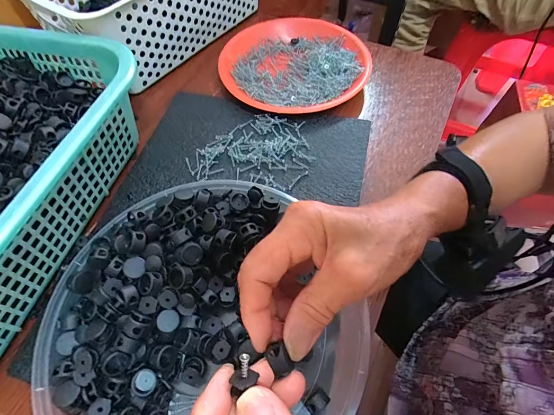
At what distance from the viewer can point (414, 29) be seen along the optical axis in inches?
28.34

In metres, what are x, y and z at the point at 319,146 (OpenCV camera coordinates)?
(0.048, -0.070, 0.356)

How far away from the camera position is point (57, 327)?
23.2cm

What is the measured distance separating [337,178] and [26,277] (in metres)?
0.291

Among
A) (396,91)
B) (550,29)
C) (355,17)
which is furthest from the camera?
(355,17)

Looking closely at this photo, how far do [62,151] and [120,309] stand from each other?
13.7 centimetres

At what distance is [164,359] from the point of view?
0.233 metres

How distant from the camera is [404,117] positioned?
39.7 cm

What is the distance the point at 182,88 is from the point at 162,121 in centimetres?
8.5

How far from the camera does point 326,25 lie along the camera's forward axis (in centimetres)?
44.4

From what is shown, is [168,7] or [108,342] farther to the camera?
[168,7]

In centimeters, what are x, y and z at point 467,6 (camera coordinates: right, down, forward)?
(39.2, -41.3, 64.3)

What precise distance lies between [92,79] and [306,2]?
1149 mm

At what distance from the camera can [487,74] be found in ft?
3.410

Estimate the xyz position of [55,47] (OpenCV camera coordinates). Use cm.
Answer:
(-22.7, -16.4, 32.1)

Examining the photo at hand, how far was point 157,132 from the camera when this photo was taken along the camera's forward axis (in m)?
0.373

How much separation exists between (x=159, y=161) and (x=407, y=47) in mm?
696

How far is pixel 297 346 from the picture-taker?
0.174m

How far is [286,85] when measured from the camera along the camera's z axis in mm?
408

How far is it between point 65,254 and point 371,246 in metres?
0.273

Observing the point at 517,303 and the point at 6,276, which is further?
the point at 517,303

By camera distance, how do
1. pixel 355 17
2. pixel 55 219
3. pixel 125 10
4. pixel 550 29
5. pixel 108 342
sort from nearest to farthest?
pixel 108 342 < pixel 55 219 < pixel 125 10 < pixel 550 29 < pixel 355 17
